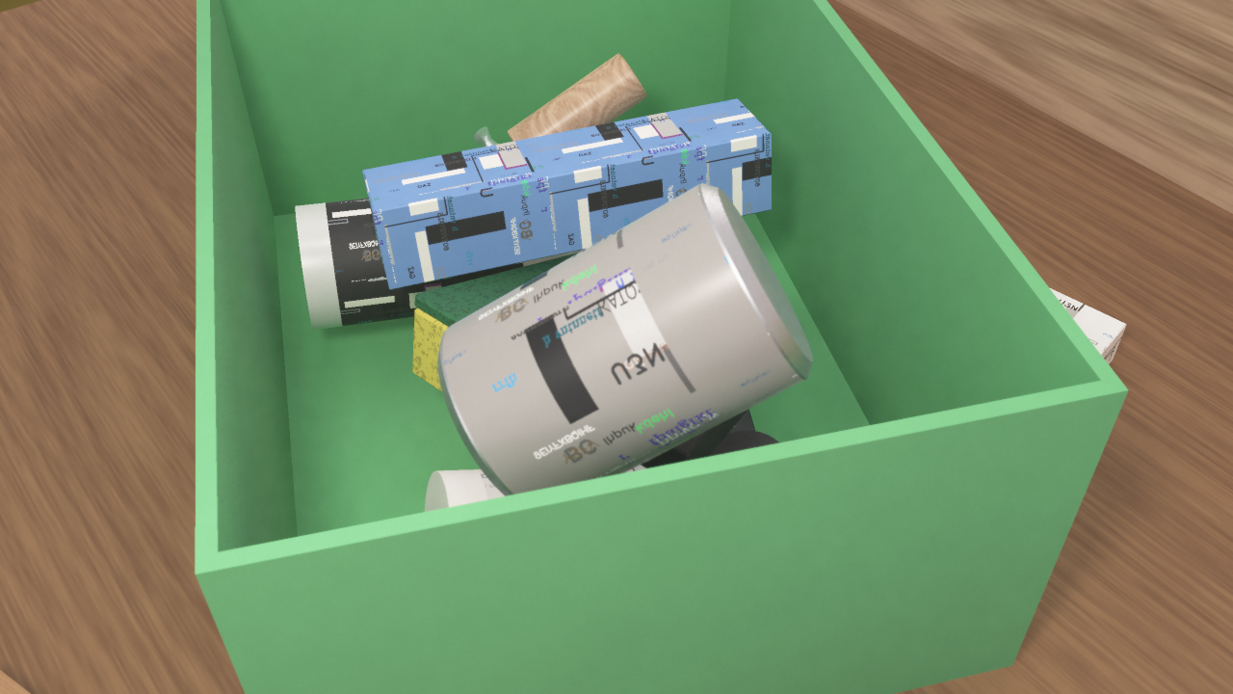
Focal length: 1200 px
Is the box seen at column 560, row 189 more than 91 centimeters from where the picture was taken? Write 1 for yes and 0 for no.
0
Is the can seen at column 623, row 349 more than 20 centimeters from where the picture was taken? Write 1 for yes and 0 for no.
1
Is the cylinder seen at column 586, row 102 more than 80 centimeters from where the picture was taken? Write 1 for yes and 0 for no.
0
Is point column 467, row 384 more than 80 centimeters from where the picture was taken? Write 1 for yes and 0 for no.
0
